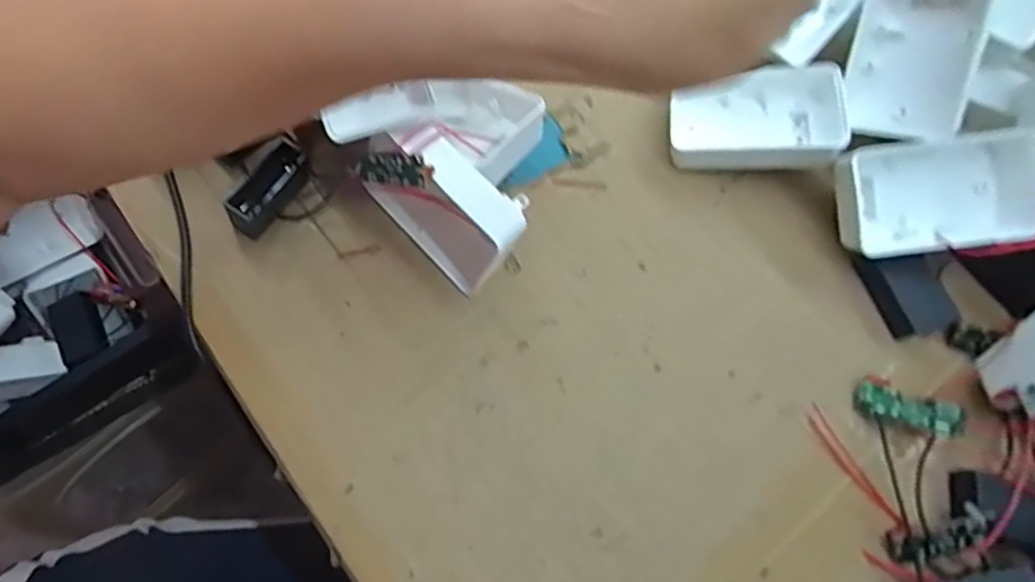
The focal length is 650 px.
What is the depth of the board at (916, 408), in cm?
32.7
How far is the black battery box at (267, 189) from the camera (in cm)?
34.6
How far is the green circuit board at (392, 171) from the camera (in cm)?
31.2
